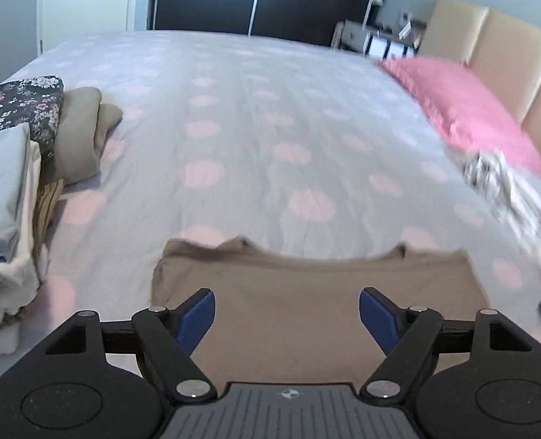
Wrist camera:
Give a pixel on the bed, and its distance along the optical axis in millimeters. If something is missing from the image, reply "None". Answer: (269,110), 727 mm
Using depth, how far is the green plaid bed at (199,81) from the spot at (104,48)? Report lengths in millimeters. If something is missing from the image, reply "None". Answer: None
